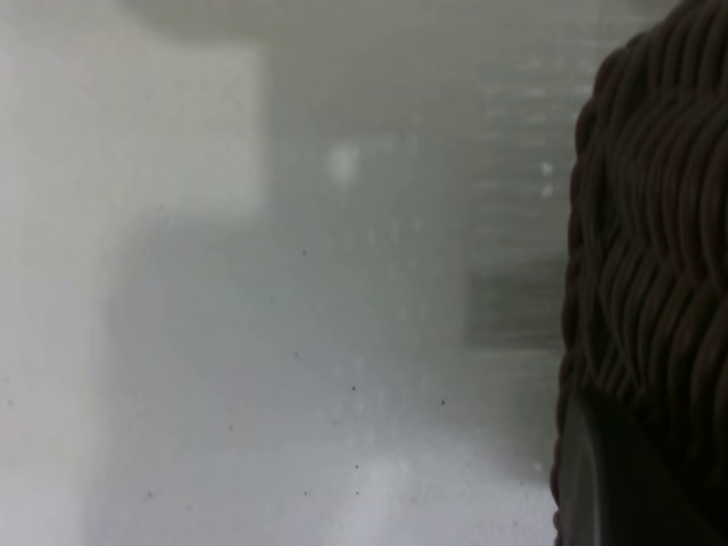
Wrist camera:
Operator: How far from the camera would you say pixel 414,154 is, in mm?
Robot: It's roughly 175 millimeters from the lens.
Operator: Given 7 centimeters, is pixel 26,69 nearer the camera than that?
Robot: No
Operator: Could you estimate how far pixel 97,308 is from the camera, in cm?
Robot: Maybe 17.4 centimeters.
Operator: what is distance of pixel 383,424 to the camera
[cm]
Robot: The camera is 19.5 centimeters from pixel 383,424.
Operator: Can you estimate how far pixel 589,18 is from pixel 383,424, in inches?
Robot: The distance is about 4.6 inches.
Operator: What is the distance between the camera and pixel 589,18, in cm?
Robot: 17.1 centimeters.
